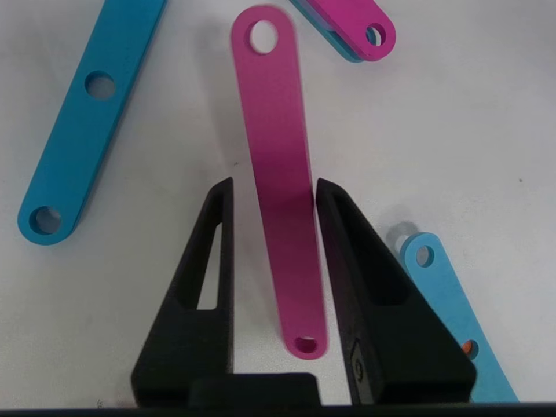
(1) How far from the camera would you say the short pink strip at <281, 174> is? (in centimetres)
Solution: The camera is 11.6 cm from the short pink strip at <281, 174>.
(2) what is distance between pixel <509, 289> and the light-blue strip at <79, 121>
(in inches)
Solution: Approximately 8.1 in.
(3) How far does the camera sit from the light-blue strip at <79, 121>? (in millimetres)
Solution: It's about 123 mm away.
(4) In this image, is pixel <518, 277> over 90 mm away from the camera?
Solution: yes
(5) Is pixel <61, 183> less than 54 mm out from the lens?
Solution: no
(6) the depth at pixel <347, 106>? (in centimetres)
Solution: 16.4 cm or so.
